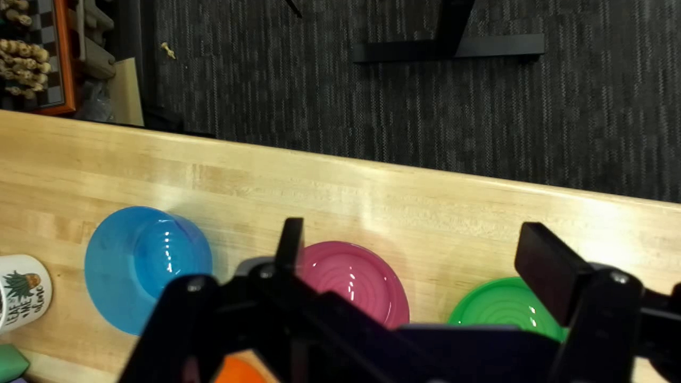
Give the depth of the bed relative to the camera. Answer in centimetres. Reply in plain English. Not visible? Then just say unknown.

unknown

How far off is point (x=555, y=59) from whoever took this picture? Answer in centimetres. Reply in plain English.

In this image, the depth of point (x=555, y=59) is roughly 120.1cm.

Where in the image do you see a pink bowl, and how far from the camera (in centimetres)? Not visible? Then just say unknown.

(x=361, y=282), 35.1cm

